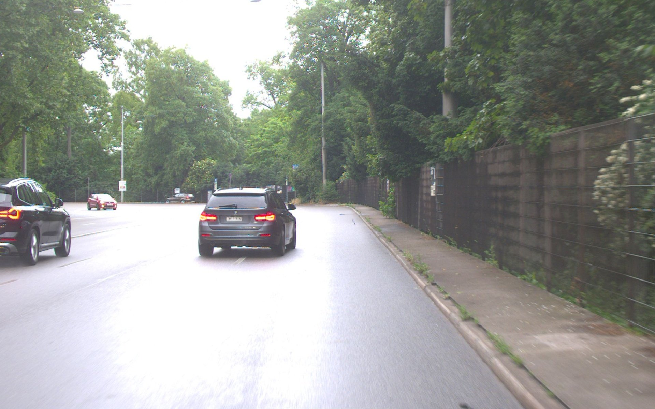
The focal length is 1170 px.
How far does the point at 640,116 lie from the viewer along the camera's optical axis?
40.6ft

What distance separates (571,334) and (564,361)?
1570 mm

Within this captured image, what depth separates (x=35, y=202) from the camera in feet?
72.9

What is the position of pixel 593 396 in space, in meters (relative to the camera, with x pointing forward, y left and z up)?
(7.61, -1.75, -1.27)

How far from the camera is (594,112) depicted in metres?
15.0

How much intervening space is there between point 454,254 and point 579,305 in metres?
9.46

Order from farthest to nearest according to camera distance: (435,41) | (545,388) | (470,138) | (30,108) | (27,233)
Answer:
(30,108) → (435,41) → (470,138) → (27,233) → (545,388)

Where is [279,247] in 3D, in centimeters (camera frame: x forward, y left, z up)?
(2386, 93, -95)

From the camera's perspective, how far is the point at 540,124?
47.6 ft

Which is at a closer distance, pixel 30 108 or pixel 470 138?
pixel 470 138

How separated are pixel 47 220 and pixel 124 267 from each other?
1.59m

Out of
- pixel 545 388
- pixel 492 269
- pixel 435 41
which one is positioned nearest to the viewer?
pixel 545 388

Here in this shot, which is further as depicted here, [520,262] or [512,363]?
[520,262]

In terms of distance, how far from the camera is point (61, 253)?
943 inches

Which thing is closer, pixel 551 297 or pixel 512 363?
pixel 512 363

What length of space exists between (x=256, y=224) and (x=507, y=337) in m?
13.7

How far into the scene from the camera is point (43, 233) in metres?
21.1

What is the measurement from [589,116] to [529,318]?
3826 mm

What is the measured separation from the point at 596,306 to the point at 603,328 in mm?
1841

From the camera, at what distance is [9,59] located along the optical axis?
73.4 m

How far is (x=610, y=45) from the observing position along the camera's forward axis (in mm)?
15698

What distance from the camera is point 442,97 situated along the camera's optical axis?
34.0 metres

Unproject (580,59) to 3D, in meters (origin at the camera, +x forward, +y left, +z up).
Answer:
(14.85, -3.24, 1.77)
